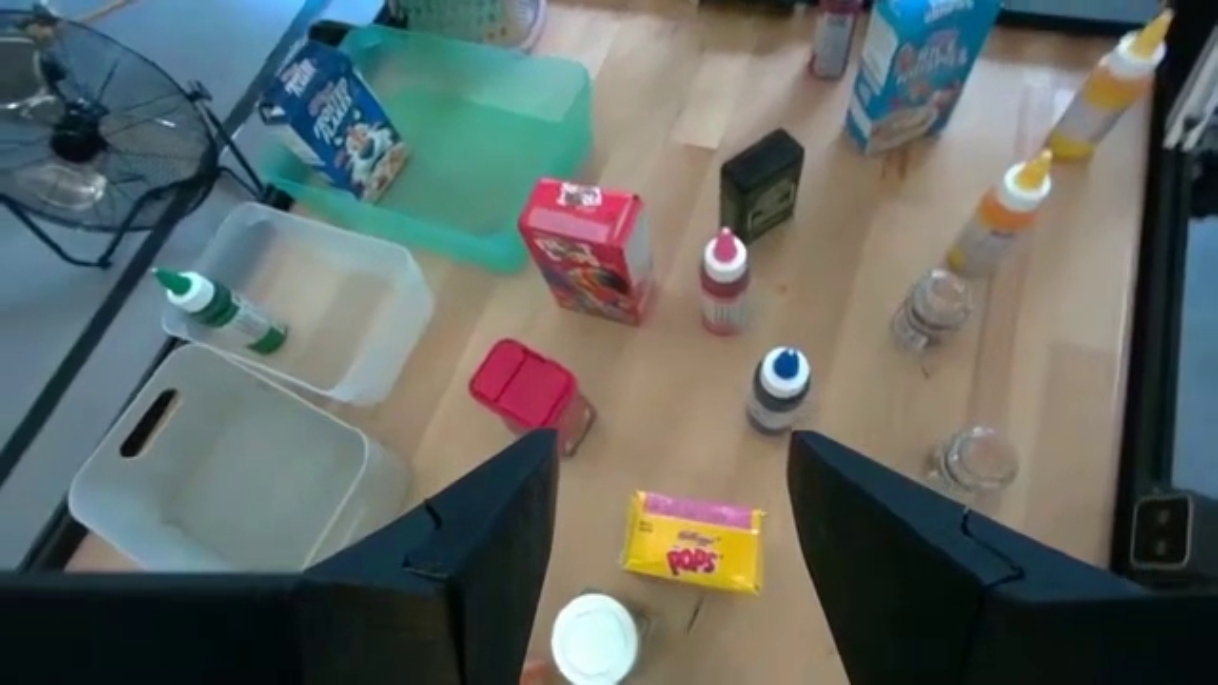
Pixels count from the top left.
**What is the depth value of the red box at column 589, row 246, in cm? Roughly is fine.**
About 40 centimetres.

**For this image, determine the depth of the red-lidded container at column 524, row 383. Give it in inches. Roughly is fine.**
About 16 inches.

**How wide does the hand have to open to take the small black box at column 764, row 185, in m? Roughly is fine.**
About 0.07 metres.

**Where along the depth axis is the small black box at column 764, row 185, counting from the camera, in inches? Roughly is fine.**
About 17 inches.

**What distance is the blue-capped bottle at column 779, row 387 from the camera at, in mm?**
About 360 millimetres.

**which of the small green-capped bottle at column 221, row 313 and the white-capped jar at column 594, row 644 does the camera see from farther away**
The small green-capped bottle.

